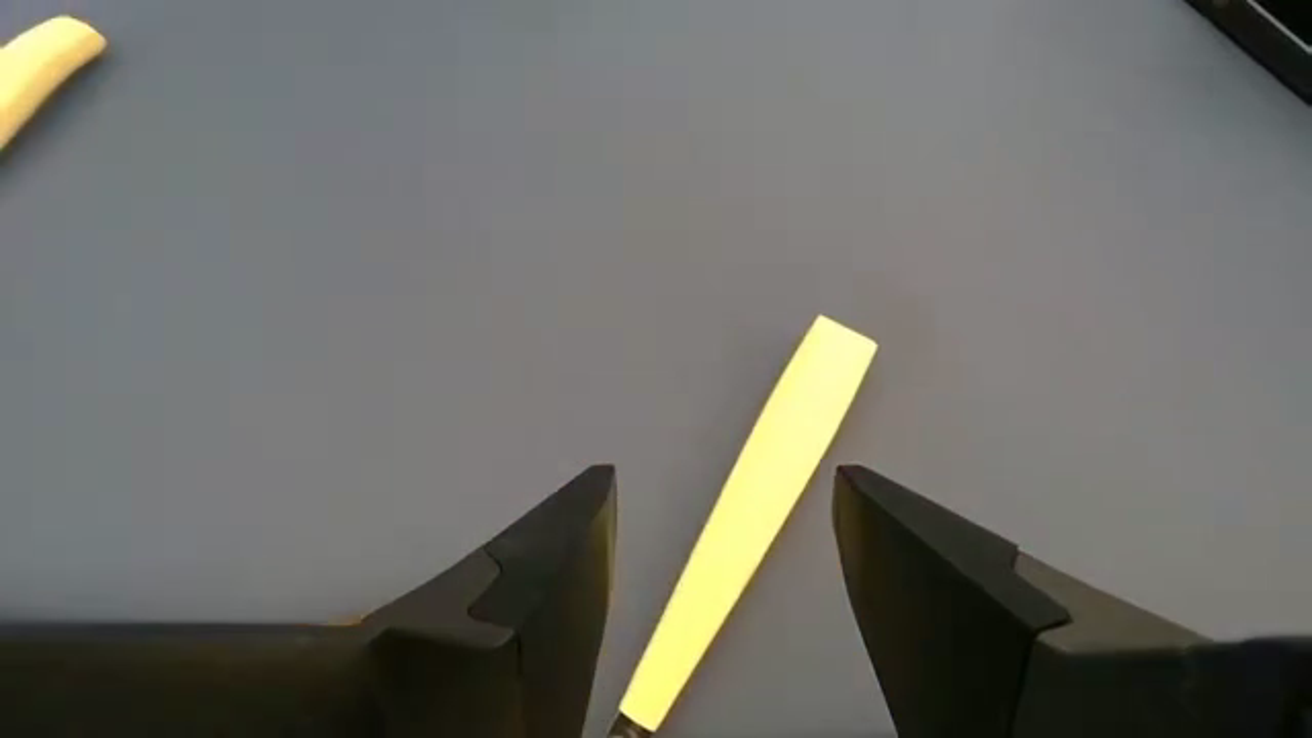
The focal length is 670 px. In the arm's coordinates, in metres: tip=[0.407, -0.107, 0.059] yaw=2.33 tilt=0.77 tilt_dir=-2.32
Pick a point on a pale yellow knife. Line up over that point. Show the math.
Pale yellow knife: at (743, 519)
Spot straight below the gripper: (717, 553)
Gap right in the image ≈ 0.006 m
Gap up in the image ≈ 0.008 m
Image right, in the arm's axes = (cos(yaw), sin(yaw)) = (cos(2.33), sin(2.33)) = (-0.688, 0.725)
Image up, in the arm's axes = (-sin(yaw), cos(yaw)) = (-0.725, -0.688)
Move = gap right × image right + gap up × image up = 0.006 × (-0.688, 0.725) + 0.008 × (-0.725, -0.688) = (-0.010, -0.001) m
Target = tip + move = (0.407, -0.107) + (-0.010, -0.001) = (0.397, -0.108) m
Length of the move = √((-0.010)² + (-0.001)²) = 0.010 m
Lined up before moving (within 0.02 m)? 0.010 < 0.02, so yes
